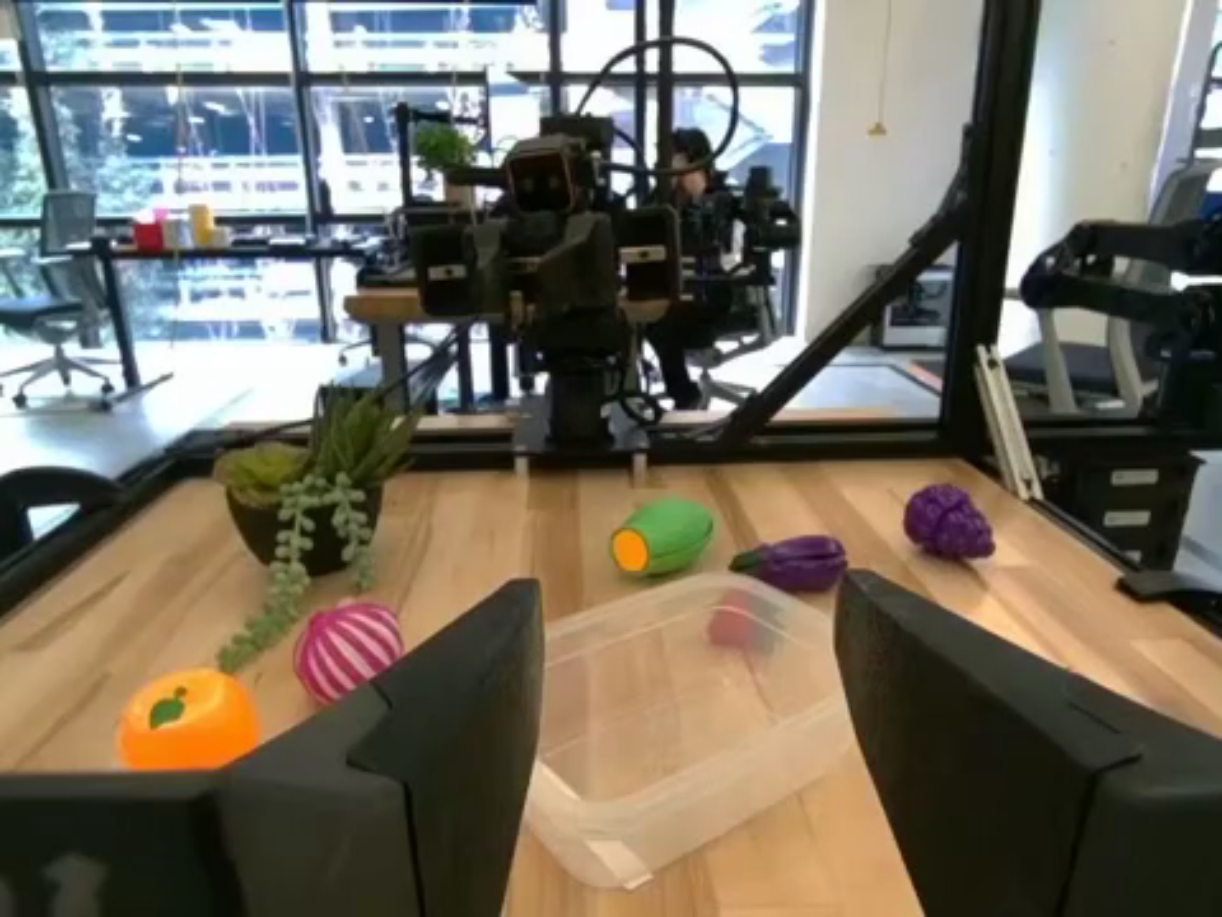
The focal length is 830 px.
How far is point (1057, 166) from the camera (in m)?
3.97
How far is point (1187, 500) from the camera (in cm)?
80.4
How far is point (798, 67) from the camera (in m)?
4.35
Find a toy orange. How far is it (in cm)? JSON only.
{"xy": [189, 727], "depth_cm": 33.6}
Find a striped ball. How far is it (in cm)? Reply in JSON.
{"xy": [350, 648], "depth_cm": 40.0}
